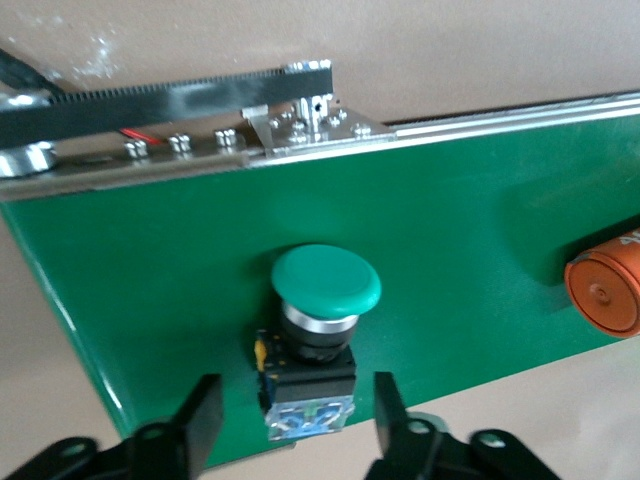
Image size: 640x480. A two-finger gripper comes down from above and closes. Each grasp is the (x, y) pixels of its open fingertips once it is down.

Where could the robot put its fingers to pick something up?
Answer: [[229, 342], [369, 336]]

